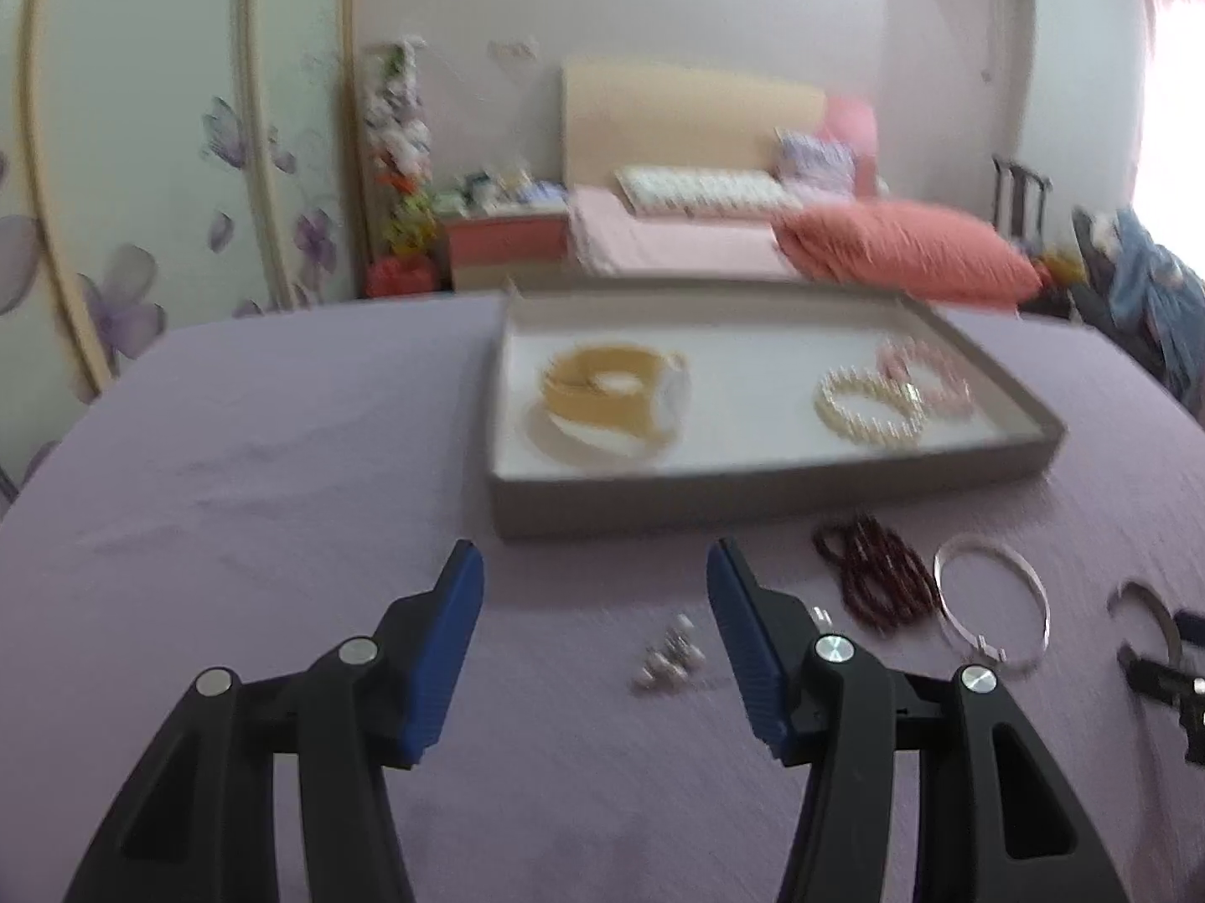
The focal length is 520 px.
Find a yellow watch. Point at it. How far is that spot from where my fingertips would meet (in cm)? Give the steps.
Where the fingertips would meet: at (595, 560), depth ≈ 13.1 cm
Yellow watch: at (577, 395), depth ≈ 24.7 cm
Ahead = object depth − fingertip depth = 24.7 − 13.1 = 11.6 cm
Right of the fingertips ≈ -0.9 cm
Down from the fingertips ≈ -4.9 cm
Total distance = √(ahead² + right² + down²) = √(11.6² + (-0.9)² + (-4.9)²) = 12.6 cm
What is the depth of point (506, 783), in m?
0.12
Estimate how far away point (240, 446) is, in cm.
24.5
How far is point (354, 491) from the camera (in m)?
0.22
